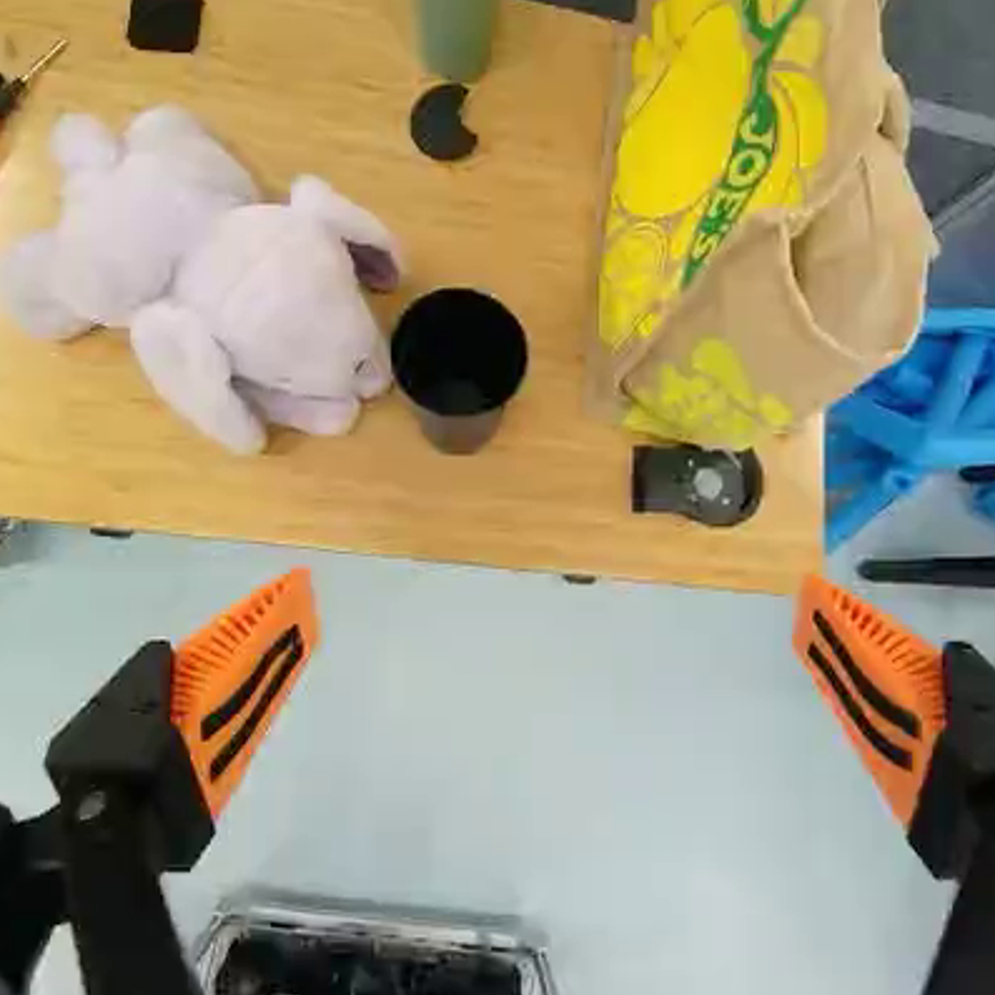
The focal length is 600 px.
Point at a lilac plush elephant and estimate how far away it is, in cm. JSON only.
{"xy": [229, 286], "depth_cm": 36.2}
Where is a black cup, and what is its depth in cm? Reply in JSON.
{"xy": [457, 357], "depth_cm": 48.7}
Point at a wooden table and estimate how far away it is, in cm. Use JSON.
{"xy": [31, 444], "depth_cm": 47.9}
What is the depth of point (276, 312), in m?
0.369
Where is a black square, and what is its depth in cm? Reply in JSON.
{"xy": [164, 16], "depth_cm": 56.0}
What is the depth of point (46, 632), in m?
1.040
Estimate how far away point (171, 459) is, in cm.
49.4
